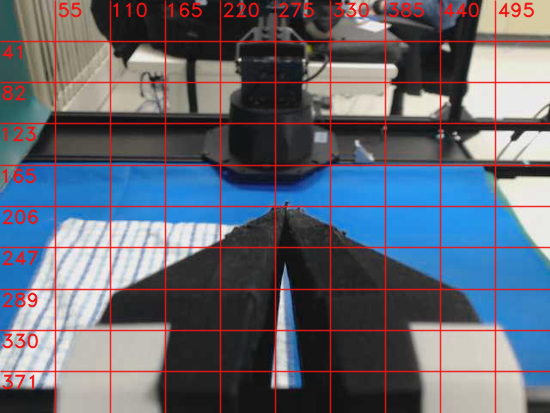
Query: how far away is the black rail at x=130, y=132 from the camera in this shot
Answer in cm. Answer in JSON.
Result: {"value_cm": 92.4}
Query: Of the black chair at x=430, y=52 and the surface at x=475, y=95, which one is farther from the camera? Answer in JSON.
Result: {"value": "surface at x=475, y=95"}
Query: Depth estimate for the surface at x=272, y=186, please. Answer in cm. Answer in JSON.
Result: {"value_cm": 77.8}
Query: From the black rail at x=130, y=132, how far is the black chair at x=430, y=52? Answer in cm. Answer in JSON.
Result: {"value_cm": 128.1}
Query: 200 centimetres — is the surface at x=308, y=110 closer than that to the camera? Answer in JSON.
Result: {"value": true}
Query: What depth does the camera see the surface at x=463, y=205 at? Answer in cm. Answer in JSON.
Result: {"value_cm": 74.6}
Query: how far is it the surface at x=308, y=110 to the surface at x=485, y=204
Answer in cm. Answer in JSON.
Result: {"value_cm": 27.4}
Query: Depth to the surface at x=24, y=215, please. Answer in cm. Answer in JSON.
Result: {"value_cm": 70.7}
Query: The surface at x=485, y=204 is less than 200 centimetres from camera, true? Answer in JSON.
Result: {"value": true}
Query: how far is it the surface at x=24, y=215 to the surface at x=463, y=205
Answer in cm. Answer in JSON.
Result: {"value_cm": 58.4}
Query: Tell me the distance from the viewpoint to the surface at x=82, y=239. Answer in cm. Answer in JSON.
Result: {"value_cm": 66.2}
